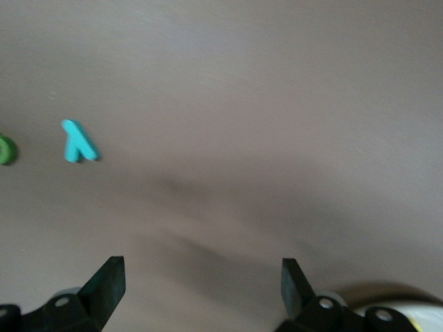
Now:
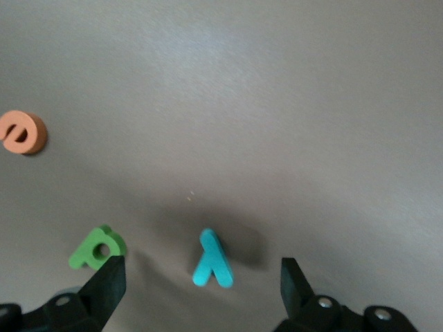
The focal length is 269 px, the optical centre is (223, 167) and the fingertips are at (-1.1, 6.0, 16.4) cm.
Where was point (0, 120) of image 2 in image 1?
out of view
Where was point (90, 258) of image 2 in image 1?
out of view
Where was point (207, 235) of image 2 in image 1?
[67, 121]
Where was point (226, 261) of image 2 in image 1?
[88, 140]
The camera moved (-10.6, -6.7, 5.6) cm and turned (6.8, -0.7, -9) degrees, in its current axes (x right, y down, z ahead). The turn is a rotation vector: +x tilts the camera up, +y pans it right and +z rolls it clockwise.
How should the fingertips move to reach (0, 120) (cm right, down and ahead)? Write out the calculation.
Match in image 1: out of view, so can't triangulate
Estimated depth ≈ 15.7 cm
Right of the camera ≈ -13.2 cm
Down from the camera ≈ -2.7 cm
From the fingertips = (right, down, depth) - fingertips = (-13.2, -2.7, 15.7) - (-1.1, 6.0, 16.4) = (-12.1, -8.7, -0.7) cm
Would the fingertips close on that exact spot? no
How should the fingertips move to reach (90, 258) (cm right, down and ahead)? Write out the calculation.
Match in image 1: out of view, so can't triangulate
Estimated depth ≈ 16.2 cm
Right of the camera = (x - centre x) * depth / focal length = (90 - 223) * 16.2 / 269 = -8.0 cm
Down from the camera = (y - centre y) * depth / focal length = (258 - 167) * 16.2 / 269 = 5.5 cm
From the fingertips = (right, down, depth) - fingertips = (-8.0, 5.5, 16.2) - (-1.1, 6.0, 16.4) = (-6.9, -0.5, -0.2) cm
Would the fingertips close on that exact spot? no
